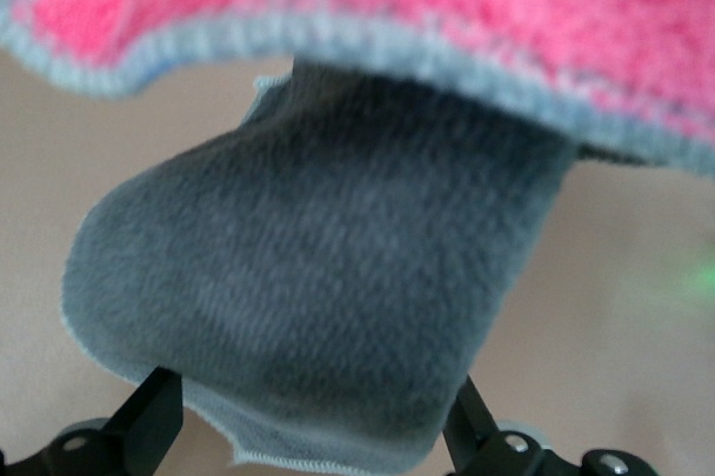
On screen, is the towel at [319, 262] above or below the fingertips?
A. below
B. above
B
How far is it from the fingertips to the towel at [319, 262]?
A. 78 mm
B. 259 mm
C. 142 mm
A
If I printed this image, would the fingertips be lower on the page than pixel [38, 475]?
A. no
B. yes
A
